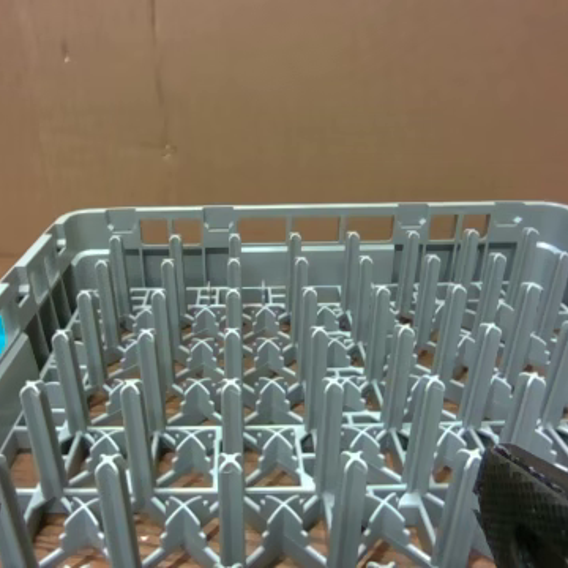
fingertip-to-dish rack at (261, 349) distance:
31.6 cm
